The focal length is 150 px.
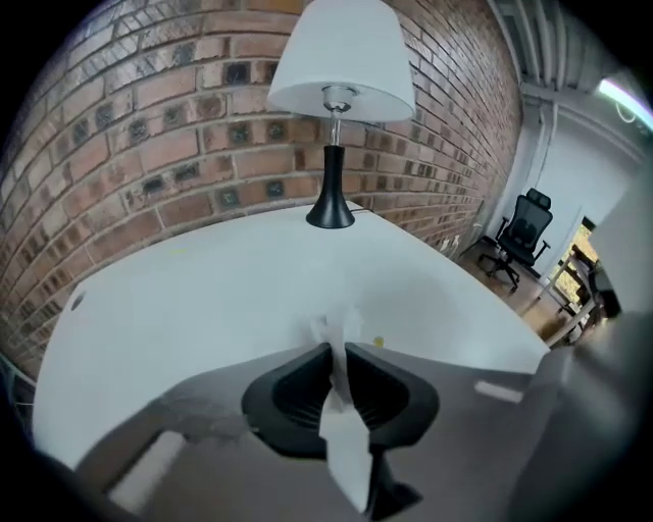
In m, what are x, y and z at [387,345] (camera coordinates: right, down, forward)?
(0.048, 0.066, 0.118)

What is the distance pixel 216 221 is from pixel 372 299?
34.1 cm

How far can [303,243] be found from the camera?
23.2 cm

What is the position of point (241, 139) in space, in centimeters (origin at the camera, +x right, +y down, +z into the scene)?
(-16.6, -23.9, 21.4)

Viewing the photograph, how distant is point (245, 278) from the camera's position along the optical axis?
169 mm

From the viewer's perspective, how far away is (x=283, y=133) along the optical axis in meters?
0.24

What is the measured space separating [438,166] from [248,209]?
2.395 feet

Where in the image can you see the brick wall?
(153, 134)

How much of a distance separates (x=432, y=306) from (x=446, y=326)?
27 mm

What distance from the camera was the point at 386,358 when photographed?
0.08 metres

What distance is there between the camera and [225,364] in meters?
0.10

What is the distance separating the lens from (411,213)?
0.60 meters

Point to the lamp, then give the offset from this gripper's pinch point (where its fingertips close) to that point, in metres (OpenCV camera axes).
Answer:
[332, 209], offset (-0.006, -0.157, 0.157)

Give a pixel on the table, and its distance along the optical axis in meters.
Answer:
(194,301), 0.137 meters

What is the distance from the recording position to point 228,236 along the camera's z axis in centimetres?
24.2

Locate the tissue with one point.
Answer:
(338, 405)

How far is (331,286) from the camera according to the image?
167mm

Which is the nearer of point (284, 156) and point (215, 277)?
point (215, 277)

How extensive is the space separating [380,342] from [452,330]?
0.265ft

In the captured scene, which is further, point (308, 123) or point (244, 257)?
point (308, 123)

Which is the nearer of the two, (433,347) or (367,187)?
(433,347)
